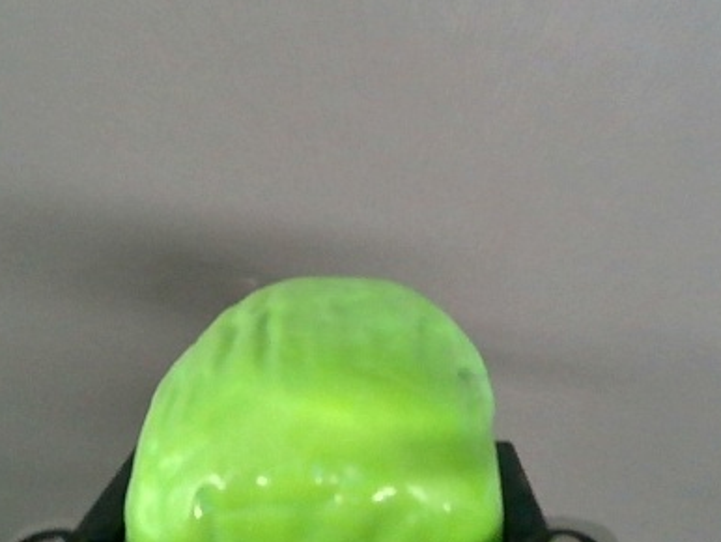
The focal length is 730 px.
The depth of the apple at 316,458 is 4.2 inches.
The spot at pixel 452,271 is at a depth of 12.0 inches.
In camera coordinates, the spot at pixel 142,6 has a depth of 11.1 inches.
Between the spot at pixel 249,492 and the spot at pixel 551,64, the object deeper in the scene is the spot at pixel 551,64.
